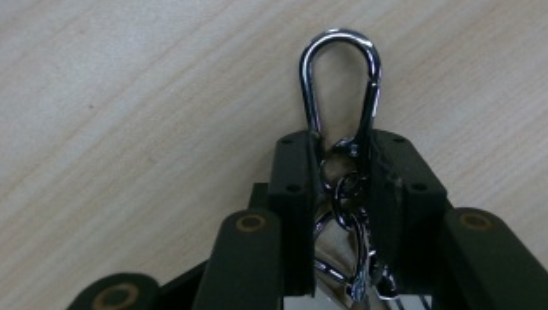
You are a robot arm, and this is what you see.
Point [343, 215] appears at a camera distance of 9.5 cm.
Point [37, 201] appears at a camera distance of 11.2 cm.
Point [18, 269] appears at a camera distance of 11.7 cm.
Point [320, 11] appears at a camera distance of 10.1 cm.
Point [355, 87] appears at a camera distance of 10.7 cm.
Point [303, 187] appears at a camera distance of 7.2 cm.
